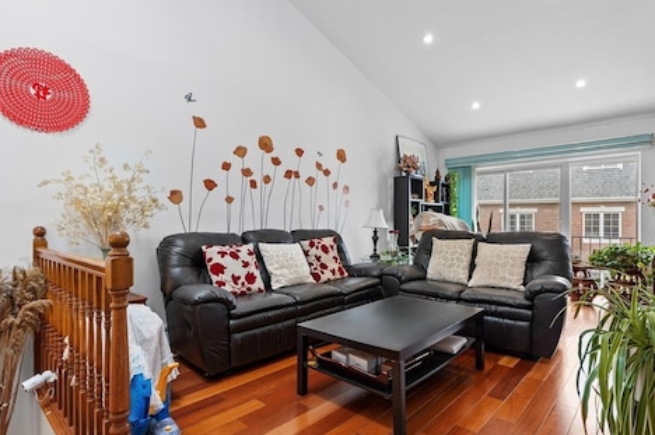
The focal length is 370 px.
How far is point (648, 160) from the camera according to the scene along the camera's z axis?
4386 mm

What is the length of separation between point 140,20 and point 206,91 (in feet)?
2.25

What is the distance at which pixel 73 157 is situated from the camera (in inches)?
105

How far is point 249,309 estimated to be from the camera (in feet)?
8.55

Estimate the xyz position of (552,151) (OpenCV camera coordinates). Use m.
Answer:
(3.23, -0.94, 5.06)

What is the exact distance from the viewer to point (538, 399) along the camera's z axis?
2.09m

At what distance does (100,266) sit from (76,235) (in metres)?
1.40

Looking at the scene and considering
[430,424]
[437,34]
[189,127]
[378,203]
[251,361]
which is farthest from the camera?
[378,203]

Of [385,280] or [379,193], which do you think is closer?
[385,280]

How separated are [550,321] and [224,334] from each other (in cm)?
228

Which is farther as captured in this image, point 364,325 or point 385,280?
point 385,280

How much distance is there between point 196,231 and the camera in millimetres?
3346

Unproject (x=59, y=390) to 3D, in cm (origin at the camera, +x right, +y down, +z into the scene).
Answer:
(-139, 91, 203)

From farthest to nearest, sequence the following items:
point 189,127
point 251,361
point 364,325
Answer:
point 189,127 > point 251,361 > point 364,325

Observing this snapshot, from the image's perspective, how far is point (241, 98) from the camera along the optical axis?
363 cm

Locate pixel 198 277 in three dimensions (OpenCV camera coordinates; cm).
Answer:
(-100, 47, 295)

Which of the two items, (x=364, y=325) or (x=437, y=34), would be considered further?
(x=437, y=34)

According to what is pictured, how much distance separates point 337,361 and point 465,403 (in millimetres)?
769

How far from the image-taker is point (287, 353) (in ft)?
9.77

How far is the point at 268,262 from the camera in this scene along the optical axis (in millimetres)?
3310

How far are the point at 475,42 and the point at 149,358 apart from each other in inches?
163

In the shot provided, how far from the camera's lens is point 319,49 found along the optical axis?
4.35 m

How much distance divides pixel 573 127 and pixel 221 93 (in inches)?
184
